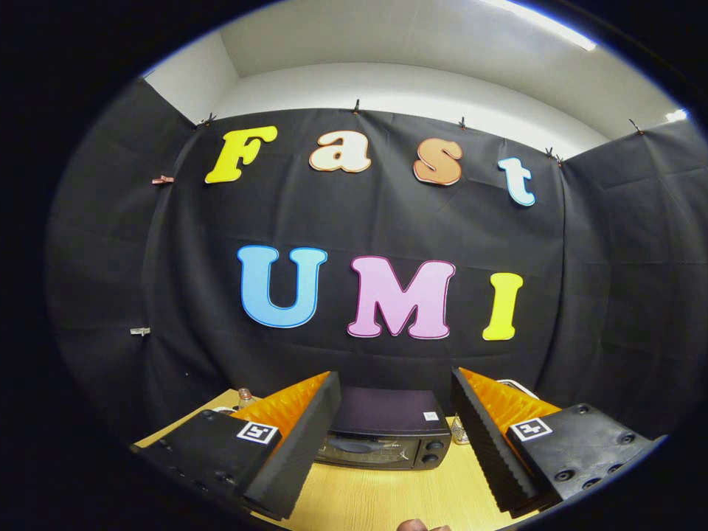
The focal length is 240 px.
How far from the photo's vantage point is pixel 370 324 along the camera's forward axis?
77.2 centimetres

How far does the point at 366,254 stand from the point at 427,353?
1.497 ft

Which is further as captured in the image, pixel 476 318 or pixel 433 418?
pixel 476 318

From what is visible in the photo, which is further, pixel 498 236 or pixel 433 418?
pixel 498 236

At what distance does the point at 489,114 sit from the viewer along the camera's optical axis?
0.864m

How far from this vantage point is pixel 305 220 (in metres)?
0.821

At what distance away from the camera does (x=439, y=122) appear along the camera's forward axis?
2.754 ft

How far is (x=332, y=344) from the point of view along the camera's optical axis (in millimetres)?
775

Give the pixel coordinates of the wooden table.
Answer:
[377,498]

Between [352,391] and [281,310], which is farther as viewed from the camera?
[281,310]

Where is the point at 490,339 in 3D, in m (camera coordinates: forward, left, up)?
(0.750, -0.503, -0.327)

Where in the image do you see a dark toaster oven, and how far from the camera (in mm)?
[389,432], 358 mm

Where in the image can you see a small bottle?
(245, 396)

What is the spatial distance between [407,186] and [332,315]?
587mm

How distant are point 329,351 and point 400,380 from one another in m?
0.282

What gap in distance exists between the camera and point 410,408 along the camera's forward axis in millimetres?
470

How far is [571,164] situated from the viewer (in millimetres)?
748

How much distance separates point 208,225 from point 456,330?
1076 mm

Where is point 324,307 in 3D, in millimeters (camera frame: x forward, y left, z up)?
(788, 101, -159)

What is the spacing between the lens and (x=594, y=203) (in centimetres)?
63.9
